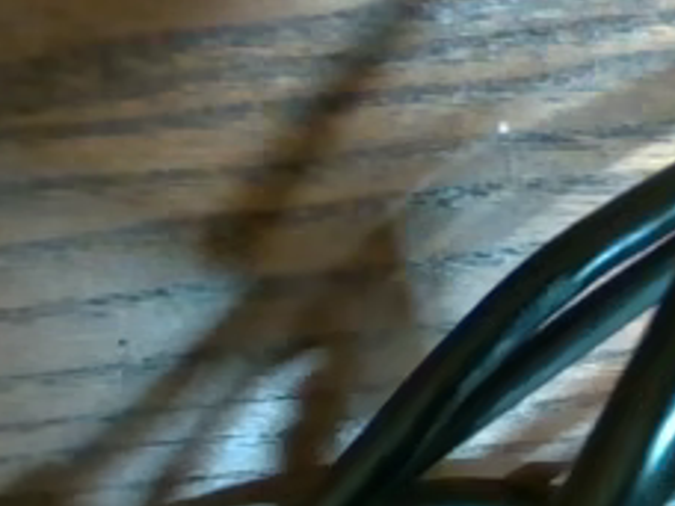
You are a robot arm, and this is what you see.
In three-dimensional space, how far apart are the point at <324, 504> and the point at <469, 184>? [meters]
0.04 meters
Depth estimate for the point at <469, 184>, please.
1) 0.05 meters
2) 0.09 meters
2
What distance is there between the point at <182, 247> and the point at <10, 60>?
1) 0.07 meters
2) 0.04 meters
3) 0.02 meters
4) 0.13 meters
3
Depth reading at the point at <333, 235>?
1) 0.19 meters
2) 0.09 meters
2
